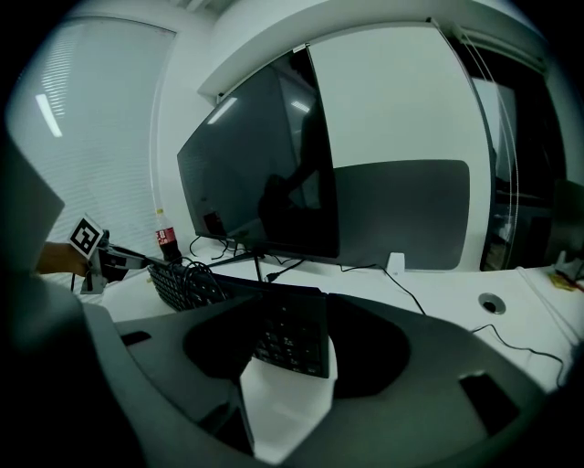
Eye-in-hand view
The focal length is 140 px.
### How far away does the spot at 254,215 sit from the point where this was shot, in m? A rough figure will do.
0.30 meters

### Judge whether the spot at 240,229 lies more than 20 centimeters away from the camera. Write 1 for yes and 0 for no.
1

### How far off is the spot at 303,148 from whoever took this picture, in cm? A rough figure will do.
19 centimeters

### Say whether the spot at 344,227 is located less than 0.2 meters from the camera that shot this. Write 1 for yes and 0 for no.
0

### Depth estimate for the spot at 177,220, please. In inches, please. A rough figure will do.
25 inches

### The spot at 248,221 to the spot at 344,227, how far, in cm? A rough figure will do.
23 centimeters

